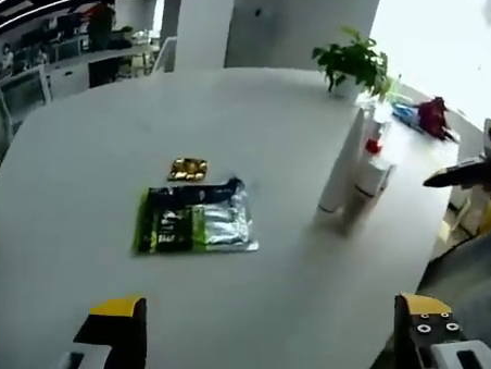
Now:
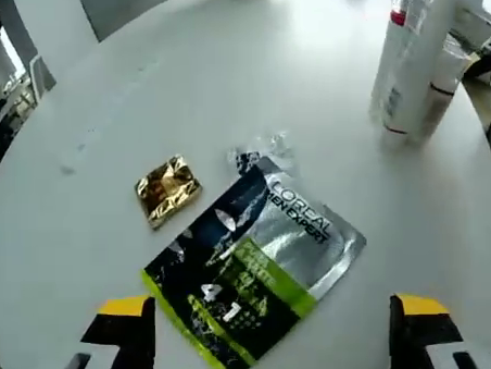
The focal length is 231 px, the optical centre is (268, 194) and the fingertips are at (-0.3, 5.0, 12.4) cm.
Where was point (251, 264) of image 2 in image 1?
[194, 216]
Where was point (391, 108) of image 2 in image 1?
[324, 192]
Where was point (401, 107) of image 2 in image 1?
[328, 191]
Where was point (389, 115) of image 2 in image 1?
[322, 197]
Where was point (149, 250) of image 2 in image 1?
[158, 184]
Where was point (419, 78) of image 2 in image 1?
[341, 173]
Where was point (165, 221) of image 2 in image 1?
[176, 180]
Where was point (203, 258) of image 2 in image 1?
[177, 200]
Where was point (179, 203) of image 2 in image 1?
[189, 176]
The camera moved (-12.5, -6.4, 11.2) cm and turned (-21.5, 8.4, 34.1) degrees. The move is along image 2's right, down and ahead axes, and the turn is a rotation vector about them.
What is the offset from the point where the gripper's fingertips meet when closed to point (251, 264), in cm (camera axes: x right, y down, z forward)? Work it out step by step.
Match in image 1: (194, 216)
Lens distortion: small
Corrected for the turn = (194, 216) rotated by (21.5, -8.4, -34.1) degrees = (158, 183)
Shift in x = 158 − 251 = -93 px
Pixels from centre = 158 − 268 = -110 px
Depth = (focal length × move right − pixels from centre × move ahead) / shift = (231 × (-12.5) − (-110) × 11.2) / (-93) = (-2887.5 − (-1232)) / (-93) = -1655.5 / (-93) = 17.8 cm
Right of the camera = (x − centre x) × depth / focal length = (251 − 268) × 17.8 / 231 = -1.3 cm
Down from the camera = (y − centre y) × depth / focal length = (264 − 194) × 17.8 / 231 = 5.4 cm
Offset = (right, down, depth) − fingertips = (-1.3, 5.4, 17.8) − (-0.3, 5.0, 12.4) = (-1.0, 0.4, 5.4) cm
Is that point where the fingertips would close? no
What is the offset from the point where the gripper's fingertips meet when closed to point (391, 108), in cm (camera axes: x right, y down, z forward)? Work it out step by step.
Match in image 1: (324, 192)
Lens distortion: too large to triangulate
Estimated depth ≈ 17.2 cm
Right of the camera ≈ 10.8 cm
Down from the camera ≈ -7.6 cm
Offset = (right, down, depth) − fingertips = (10.8, -7.6, 17.2) − (-0.3, 5.0, 12.4) = (11.1, -12.6, 4.8) cm
Is that point where the fingertips would close? no
